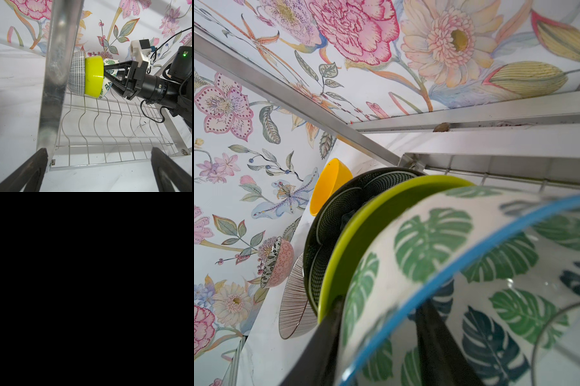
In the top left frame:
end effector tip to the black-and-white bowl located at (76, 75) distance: 7 in
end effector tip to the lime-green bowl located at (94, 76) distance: 7 in
